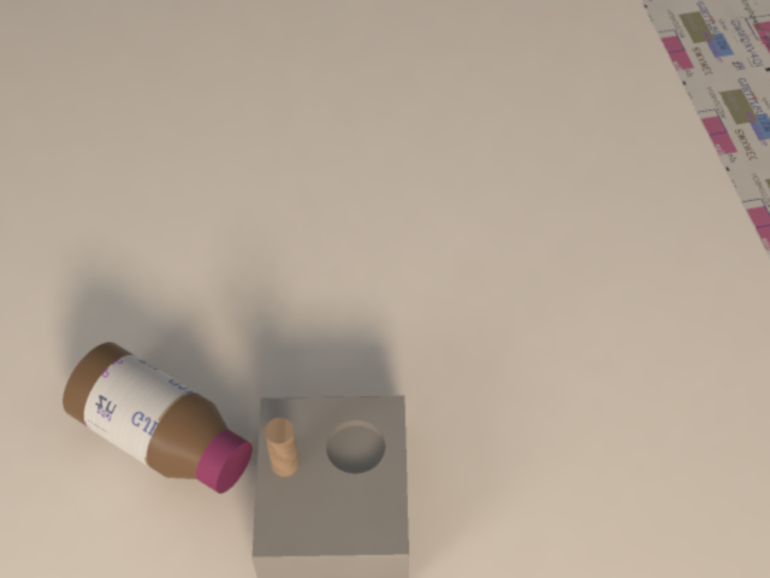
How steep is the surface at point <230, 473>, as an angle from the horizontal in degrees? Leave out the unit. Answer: 90
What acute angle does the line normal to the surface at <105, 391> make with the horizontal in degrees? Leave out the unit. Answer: 66
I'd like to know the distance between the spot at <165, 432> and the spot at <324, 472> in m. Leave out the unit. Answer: 0.082
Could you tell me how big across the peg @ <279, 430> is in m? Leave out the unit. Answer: 0.014
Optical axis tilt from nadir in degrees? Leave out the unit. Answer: 35
